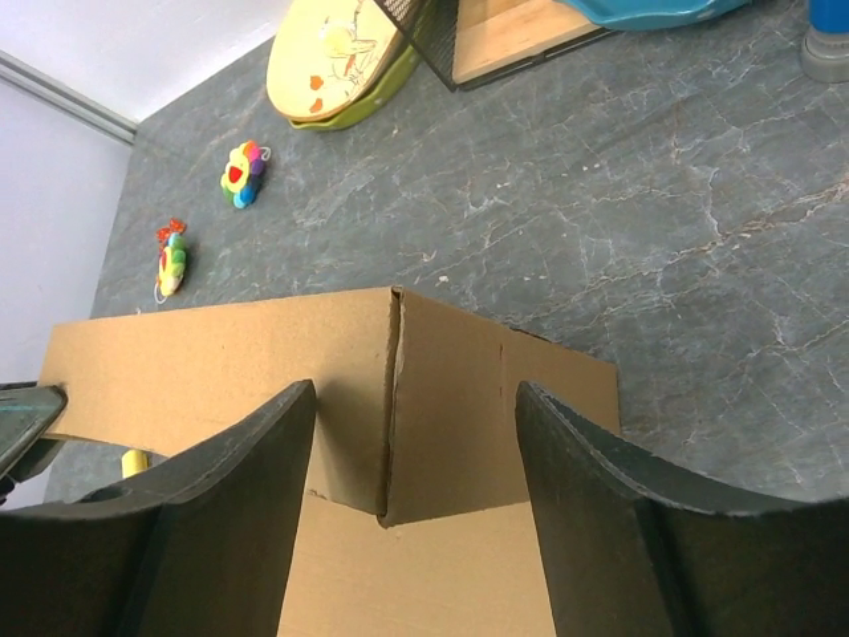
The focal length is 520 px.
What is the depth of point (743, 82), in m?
0.28
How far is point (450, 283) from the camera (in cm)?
36.1
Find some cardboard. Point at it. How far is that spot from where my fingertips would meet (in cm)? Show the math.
Where the fingertips would meet: at (415, 392), depth ≈ 14.9 cm
Cardboard: at (417, 377), depth ≈ 13.9 cm
Ahead = object depth − fingertip depth = 13.9 − 14.9 = -1.0 cm
Right of the fingertips ≈ 0.1 cm
Down from the fingertips ≈ -0.5 cm
Total distance = √(ahead² + right² + down²) = √((-1.0)² + 0.1² + (-0.5)²) = 1.1 cm
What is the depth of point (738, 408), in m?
0.24
